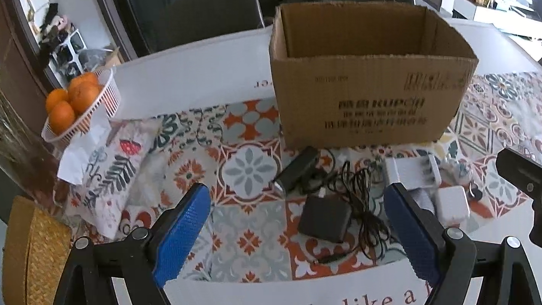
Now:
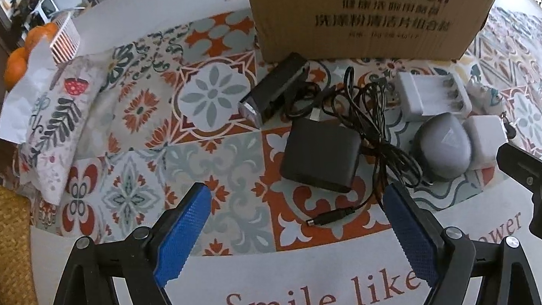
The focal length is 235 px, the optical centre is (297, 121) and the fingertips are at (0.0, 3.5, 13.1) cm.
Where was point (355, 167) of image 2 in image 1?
[347, 227]
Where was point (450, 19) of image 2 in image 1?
[425, 115]
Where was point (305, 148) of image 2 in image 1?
[314, 213]
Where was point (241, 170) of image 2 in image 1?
[270, 226]
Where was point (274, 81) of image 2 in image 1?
[295, 167]
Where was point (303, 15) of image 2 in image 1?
[316, 121]
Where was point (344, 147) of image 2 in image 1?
[340, 215]
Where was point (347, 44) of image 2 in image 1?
[348, 138]
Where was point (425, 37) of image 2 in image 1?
[408, 129]
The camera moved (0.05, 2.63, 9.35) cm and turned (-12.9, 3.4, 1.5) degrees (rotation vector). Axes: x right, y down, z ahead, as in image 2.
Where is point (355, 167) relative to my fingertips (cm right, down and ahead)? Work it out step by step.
Match in image 1: (347, 227)
Lens distortion: too large to triangulate
Depth by eye ≈ 15.8 cm
Right of the camera ≈ 4.1 cm
Down from the camera ≈ 3.2 cm
From the fingertips = (right, down, depth) - fingertips = (4.1, 3.2, 15.8) - (0.0, 3.5, 13.1) = (4.1, -0.3, 2.7) cm
Between the fingers? no
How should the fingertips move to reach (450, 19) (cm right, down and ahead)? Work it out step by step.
Match in image 1: (425, 115)
Lens distortion: too large to triangulate
Depth by eye ≈ 17.6 cm
Right of the camera ≈ 14.8 cm
Down from the camera ≈ -9.8 cm
From the fingertips = (right, down, depth) - fingertips = (14.8, -9.8, 17.6) - (0.0, 3.5, 13.1) = (14.8, -13.3, 4.5) cm
Between the fingers? no
